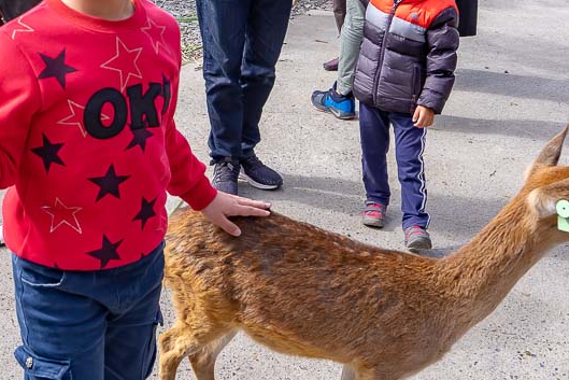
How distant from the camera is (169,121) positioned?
2108 millimetres

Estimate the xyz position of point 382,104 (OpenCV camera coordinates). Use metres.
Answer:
(0.46, -0.41, 4.03)

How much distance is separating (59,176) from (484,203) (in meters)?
3.24

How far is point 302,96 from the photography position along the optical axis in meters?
5.97

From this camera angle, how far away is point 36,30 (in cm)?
176

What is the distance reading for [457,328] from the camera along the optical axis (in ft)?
8.57

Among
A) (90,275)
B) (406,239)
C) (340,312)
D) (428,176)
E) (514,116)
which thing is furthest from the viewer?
(514,116)

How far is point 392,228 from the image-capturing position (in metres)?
4.33

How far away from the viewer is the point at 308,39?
726 centimetres

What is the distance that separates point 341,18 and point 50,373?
192 inches

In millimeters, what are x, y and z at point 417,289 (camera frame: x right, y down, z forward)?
(402, 299, 2604)

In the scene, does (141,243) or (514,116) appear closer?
(141,243)

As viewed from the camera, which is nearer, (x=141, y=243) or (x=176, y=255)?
(x=141, y=243)

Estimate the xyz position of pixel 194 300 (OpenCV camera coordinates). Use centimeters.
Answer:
(-28, 34, 261)

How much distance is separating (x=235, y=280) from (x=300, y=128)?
2.97 m

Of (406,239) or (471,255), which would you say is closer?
(471,255)

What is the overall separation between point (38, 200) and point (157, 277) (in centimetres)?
41

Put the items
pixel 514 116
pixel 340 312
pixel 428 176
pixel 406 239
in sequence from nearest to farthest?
pixel 340 312, pixel 406 239, pixel 428 176, pixel 514 116

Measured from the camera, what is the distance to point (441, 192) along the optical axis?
4.77 meters

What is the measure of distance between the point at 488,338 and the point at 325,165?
1729mm

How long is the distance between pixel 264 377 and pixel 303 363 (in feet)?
0.62

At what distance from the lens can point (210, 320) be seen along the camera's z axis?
2620 mm

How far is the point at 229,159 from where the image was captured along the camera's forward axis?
442cm
